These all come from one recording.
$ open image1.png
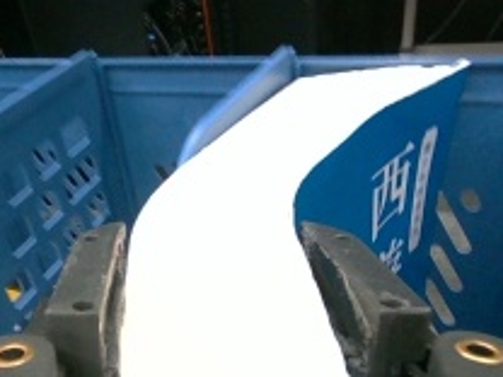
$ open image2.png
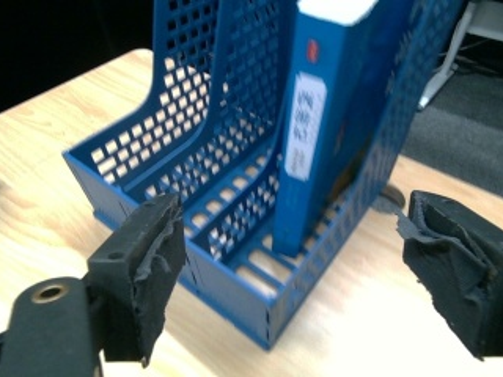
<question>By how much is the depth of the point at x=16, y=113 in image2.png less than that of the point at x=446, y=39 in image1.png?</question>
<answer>1.29 m</answer>
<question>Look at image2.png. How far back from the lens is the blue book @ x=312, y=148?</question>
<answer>0.25 m</answer>
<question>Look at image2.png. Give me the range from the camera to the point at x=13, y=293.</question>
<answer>0.34 m</answer>
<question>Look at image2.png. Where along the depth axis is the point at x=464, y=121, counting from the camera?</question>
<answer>1.59 m</answer>
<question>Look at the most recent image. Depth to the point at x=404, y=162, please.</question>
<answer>0.44 m</answer>
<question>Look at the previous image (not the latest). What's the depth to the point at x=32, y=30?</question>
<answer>1.45 m</answer>
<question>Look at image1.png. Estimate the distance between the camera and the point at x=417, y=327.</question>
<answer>0.07 m</answer>
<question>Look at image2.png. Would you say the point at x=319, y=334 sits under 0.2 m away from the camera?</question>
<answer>no</answer>
